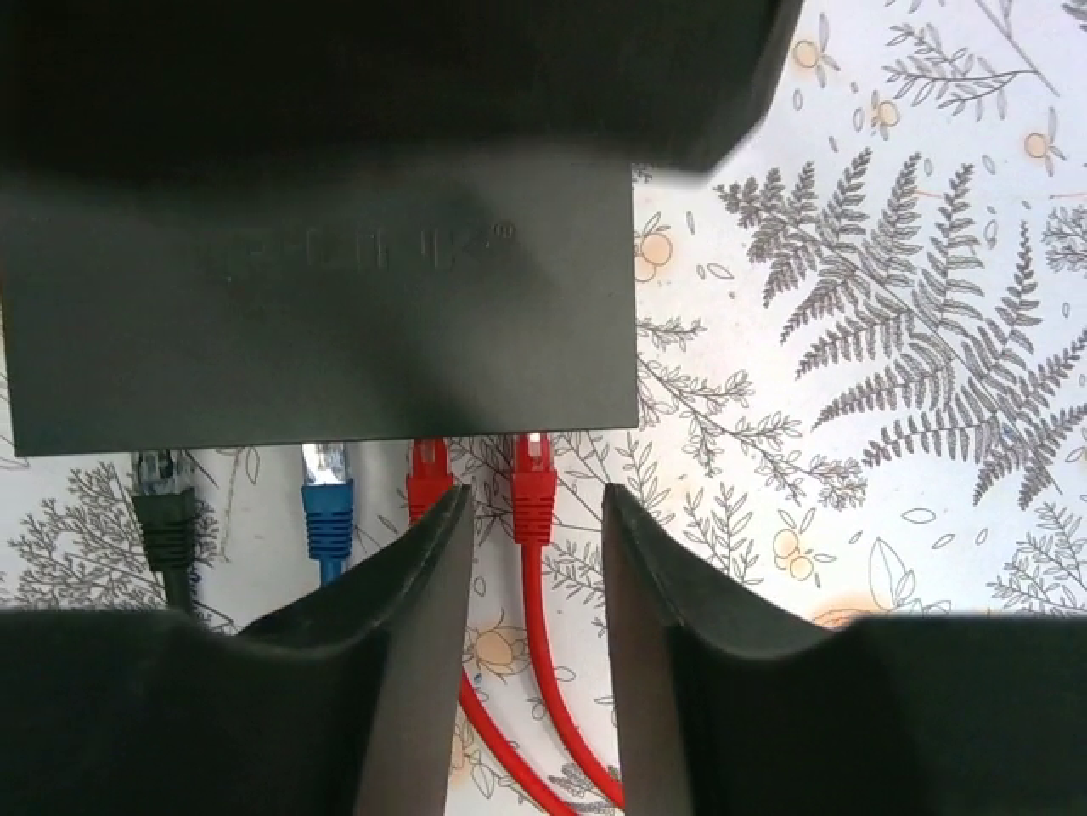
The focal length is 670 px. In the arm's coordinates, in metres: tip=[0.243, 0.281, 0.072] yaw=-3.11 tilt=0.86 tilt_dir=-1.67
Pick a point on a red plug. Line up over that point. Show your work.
Red plug: pixel (534, 483)
Spot straight below the gripper: (519, 479)
Error right in the image: about 0.004 m
Error up in the image: about -0.001 m
Image right, in the arm's axes = (cos(yaw), sin(yaw)) = (cos(-3.11), sin(-3.11)) = (-1.000, -0.032)
Image up, in the arm's axes = (-sin(yaw), cos(yaw)) = (0.032, -1.000)
Move = error right * image right + error up * image up = 0.004 * (-1.000, -0.032) + (-0.001) * (0.032, -1.000) = (-0.004, 0.001) m
Target = tip + move = (0.243, 0.281) + (-0.004, 0.001) = (0.239, 0.282) m
Length of the move = sqrt((-0.004)^2 + 0.001^2) = 0.004 m
Already lined up (within 0.02 m)? 0.004 < 0.02, so yes
